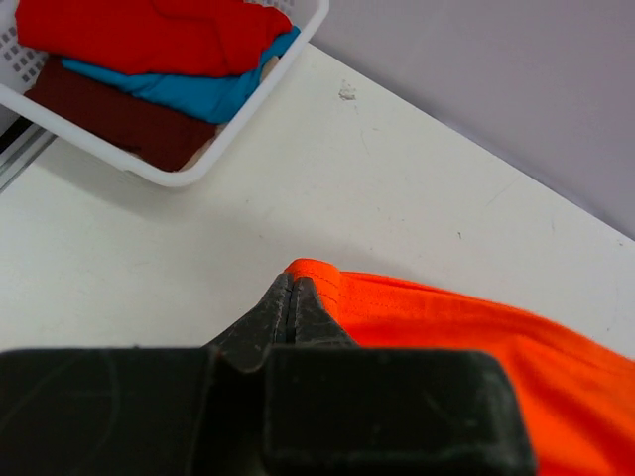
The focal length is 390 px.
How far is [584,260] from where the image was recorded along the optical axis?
599 mm

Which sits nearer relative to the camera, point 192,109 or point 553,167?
point 192,109

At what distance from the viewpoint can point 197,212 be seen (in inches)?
18.46

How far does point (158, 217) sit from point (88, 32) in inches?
8.19

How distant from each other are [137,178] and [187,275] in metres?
0.133

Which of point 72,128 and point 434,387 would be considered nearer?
point 434,387

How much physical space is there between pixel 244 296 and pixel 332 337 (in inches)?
14.70

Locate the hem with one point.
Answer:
(327,283)

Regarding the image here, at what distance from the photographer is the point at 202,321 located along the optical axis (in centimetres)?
42.9

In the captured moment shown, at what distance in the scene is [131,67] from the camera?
0.429 m

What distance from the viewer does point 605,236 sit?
2.058 feet

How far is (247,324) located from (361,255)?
0.416 m

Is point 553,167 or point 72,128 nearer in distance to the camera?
point 72,128

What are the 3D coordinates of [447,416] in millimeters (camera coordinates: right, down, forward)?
(11, 14, 31)

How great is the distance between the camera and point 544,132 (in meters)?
0.560

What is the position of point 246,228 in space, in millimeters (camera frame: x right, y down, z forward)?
(-78, -16, 478)

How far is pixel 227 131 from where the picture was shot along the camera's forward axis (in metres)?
0.398

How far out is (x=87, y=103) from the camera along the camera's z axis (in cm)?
42.4
